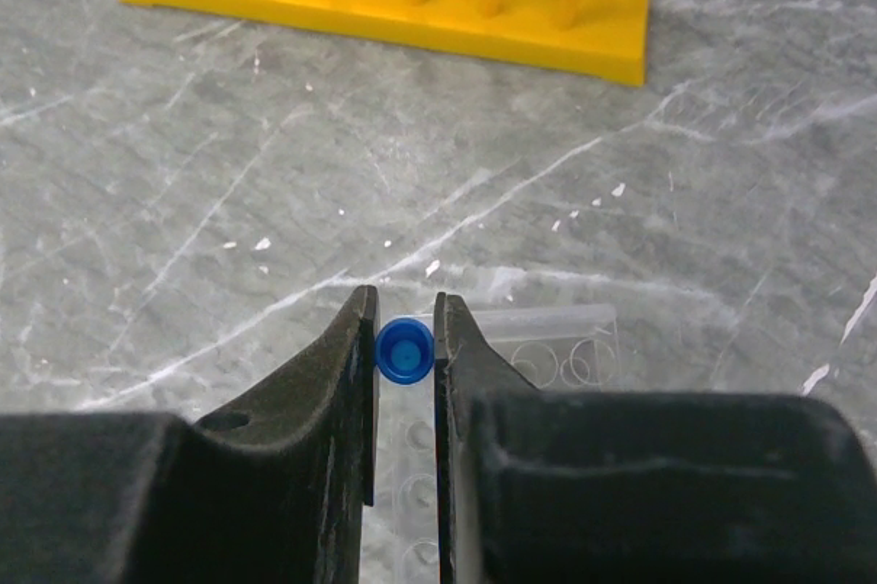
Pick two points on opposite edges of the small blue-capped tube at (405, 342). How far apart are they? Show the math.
Real size ≈ 1.5 cm
Edge pixels: (405, 318), (405, 384)
Size in pixels = 384 − 318 = 66 px
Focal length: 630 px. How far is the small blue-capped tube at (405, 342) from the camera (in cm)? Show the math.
Depth = focal length × real size ÷ size in pixels = 630 × 1.5 ÷ 66 = 14.3 cm
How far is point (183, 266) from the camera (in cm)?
24.5
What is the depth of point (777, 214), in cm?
25.4
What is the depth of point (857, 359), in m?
0.24
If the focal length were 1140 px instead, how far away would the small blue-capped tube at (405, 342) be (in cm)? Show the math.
Depth = focal length × real size ÷ size in pixels = 1140 × 1.5 ÷ 66 = 25.9 cm
